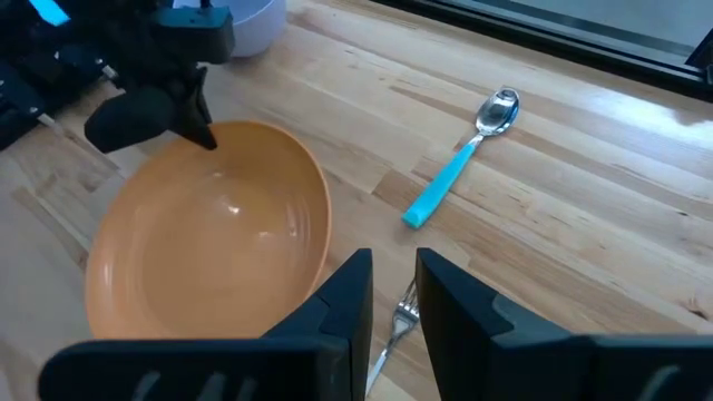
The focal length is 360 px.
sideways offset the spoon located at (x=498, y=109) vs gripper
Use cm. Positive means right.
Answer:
13.9
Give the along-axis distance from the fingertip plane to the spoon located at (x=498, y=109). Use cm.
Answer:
31.2
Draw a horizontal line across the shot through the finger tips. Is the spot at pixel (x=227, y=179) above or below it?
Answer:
Above
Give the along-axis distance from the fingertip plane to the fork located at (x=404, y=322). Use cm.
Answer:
16.1
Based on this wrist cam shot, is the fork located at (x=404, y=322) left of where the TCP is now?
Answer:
No
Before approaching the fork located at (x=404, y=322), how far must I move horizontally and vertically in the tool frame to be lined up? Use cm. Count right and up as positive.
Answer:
[2.6, -15.2]
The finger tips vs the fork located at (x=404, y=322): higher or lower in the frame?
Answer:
Higher
